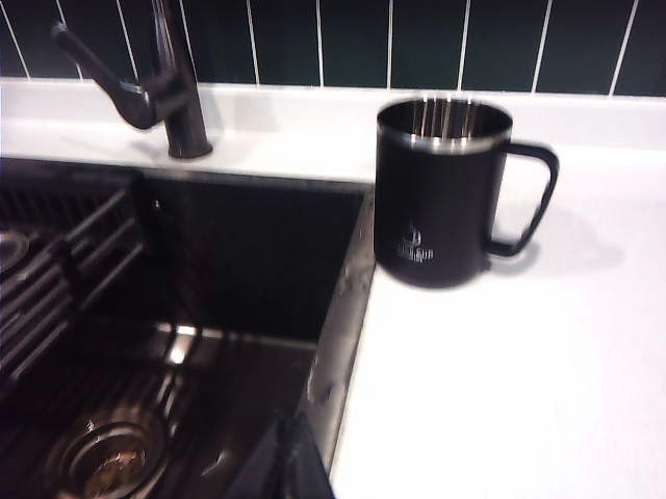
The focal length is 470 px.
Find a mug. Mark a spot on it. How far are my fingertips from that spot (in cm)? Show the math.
Where the fingertips would meet: at (294, 432), depth: about 9.6 cm
Mug: at (442, 191), depth: about 28.9 cm
Ahead = object depth - fingertip depth = 28.9 - 9.6 = 19.3 cm
Right of the fingertips: about 7.2 cm
Down from the fingertips: about -7.2 cm
Total distance = sqrt(ahead^2 + right^2 + down^2) = sqrt(19.3^2 + 7.2^2 + (-7.2)^2) = 21.8 cm
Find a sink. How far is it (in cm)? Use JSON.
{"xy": [251, 251], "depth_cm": 50.3}
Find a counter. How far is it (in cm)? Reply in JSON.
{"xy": [520, 355], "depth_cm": 28.2}
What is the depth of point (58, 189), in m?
0.48
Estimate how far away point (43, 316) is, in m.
0.39
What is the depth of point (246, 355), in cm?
55.2
